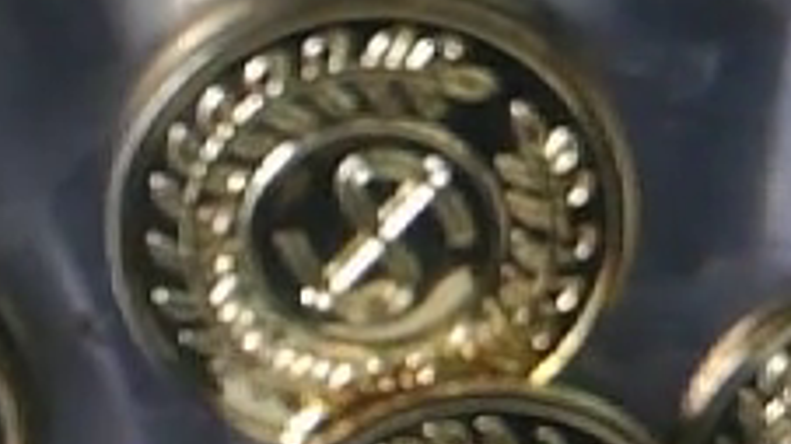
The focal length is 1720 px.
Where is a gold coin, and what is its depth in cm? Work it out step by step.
Pixel: (369, 183)
Edge pixels: (113, 260), (617, 125)
Size in pixels = √((617 - 113)² + (260 - 125)²) = 522 px
True size ≈ 3.5 cm
Distance from the camera = focal length × true size / size in pixels = 1720 × 3.5 / 522 = 11.5 cm
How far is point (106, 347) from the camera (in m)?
0.118
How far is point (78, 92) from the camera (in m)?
0.111
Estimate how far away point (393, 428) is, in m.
0.117
